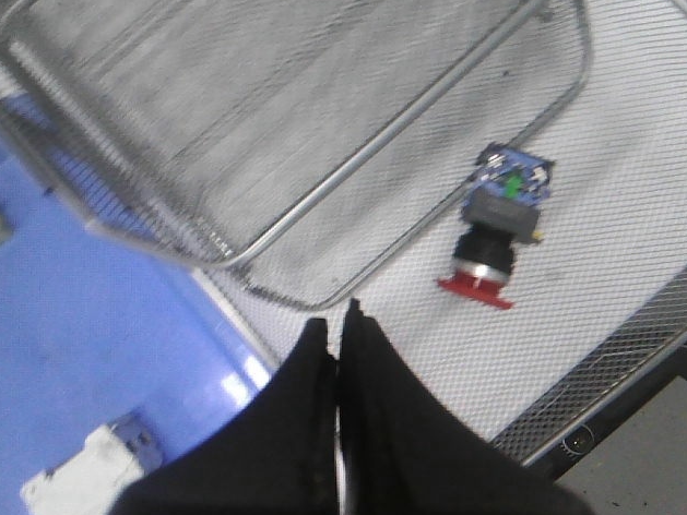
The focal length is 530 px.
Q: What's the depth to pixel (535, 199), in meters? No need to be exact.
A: Around 0.25 meters.
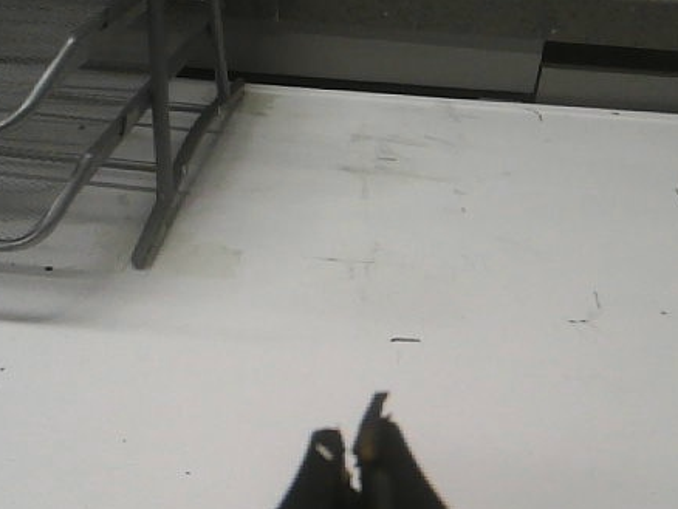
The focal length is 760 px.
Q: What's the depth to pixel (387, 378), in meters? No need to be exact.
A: Around 0.36 meters.
